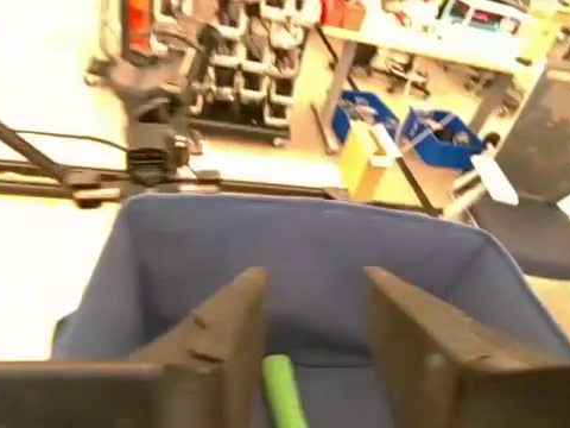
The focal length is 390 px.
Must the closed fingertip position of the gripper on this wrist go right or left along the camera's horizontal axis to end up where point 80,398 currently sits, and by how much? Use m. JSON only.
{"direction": "left", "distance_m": 0.026}

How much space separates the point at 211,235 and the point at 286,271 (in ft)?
0.311

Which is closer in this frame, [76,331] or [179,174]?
[76,331]

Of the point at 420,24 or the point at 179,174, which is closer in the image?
the point at 179,174

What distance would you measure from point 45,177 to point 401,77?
3.583m

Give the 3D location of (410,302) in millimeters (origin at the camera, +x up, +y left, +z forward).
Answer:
(-18, -26, 80)

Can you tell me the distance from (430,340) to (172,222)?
0.313 metres

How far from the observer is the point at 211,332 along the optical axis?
0.218ft

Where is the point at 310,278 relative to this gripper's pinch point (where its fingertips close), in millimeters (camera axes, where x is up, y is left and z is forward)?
(-53, -21, 317)

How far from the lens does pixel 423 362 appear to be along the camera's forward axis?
0.070 m

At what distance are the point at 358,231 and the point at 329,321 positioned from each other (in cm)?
13.0

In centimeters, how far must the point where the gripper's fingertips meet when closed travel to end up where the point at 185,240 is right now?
27.6

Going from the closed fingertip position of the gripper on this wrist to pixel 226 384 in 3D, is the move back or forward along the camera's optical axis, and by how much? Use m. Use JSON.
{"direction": "back", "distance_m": 0.048}

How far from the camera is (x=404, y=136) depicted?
2888 mm

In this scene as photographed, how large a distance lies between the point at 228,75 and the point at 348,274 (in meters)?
2.012

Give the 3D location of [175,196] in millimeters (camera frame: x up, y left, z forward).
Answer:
(15, 98, 340)

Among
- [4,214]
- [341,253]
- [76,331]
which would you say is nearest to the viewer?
[76,331]

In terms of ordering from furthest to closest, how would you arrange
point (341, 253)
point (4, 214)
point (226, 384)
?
point (4, 214) → point (341, 253) → point (226, 384)

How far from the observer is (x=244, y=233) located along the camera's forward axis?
14.92 inches

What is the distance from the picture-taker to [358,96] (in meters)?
2.913

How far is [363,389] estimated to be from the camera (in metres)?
0.490

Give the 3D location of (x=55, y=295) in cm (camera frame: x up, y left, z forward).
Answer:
(-11.2, 31.7, 51.6)

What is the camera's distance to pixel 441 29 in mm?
2331

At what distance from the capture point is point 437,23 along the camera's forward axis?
2.314 m

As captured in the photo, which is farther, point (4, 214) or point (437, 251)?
point (4, 214)

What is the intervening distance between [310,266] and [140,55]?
327 millimetres

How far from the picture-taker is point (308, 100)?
296.4 centimetres
